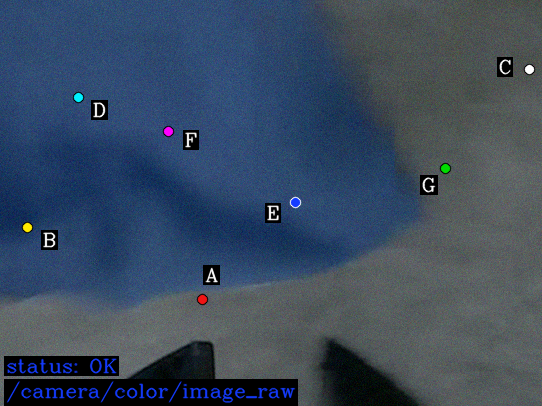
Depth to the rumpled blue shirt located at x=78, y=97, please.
It's 0.160 m away.
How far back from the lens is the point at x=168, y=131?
I'd say 0.168 m.
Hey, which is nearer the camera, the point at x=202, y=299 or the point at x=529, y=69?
Going with the point at x=529, y=69.
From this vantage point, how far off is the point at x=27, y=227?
0.174 m, roughly.
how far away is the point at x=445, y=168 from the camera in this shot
Its depth is about 0.184 m.
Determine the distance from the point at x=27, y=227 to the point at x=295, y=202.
About 0.072 m, straight-line.
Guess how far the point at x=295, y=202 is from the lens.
0.182 m or so.
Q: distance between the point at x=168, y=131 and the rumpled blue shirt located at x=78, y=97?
Approximately 0.023 m.
